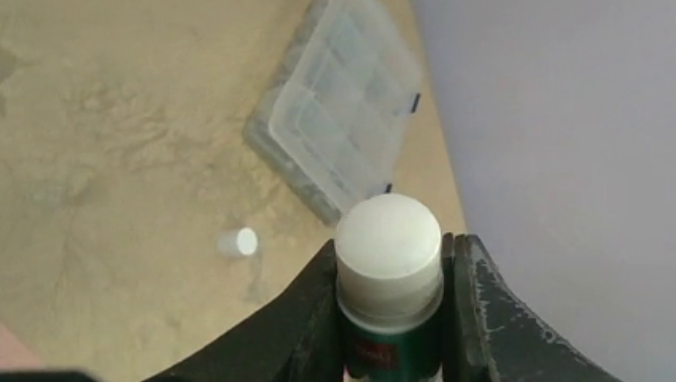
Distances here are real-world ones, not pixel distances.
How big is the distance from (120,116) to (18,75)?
0.217ft

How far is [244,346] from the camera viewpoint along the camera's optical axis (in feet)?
0.294

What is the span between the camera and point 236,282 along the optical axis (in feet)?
1.712

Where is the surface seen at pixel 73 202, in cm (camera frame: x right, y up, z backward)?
(-15.2, -0.6, -43.0)

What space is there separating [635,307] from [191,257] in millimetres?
513

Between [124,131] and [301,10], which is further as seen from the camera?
[301,10]

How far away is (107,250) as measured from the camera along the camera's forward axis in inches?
17.46

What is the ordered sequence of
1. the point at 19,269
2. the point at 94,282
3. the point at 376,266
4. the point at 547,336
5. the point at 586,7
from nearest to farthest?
the point at 547,336
the point at 376,266
the point at 19,269
the point at 94,282
the point at 586,7

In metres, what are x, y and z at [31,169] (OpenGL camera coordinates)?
(-0.169, 0.013, -0.413)

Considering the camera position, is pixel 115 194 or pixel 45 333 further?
pixel 115 194

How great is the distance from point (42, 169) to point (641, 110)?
1.890 ft

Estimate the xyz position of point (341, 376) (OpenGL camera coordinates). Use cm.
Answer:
(0.1, -3.1, -12.0)

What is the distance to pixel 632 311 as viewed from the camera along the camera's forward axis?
0.753 meters

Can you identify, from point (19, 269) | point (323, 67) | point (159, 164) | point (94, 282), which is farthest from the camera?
point (323, 67)

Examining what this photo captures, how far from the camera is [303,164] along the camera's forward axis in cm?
54.8

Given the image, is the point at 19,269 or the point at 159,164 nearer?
the point at 19,269

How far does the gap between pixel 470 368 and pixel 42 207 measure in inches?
14.91

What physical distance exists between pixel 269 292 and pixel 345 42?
0.728 feet

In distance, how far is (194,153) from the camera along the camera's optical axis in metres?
0.506

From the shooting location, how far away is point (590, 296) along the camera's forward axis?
777mm

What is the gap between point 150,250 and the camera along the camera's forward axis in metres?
0.468

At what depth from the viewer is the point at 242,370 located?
0.263 feet

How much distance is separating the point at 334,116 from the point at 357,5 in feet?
0.421
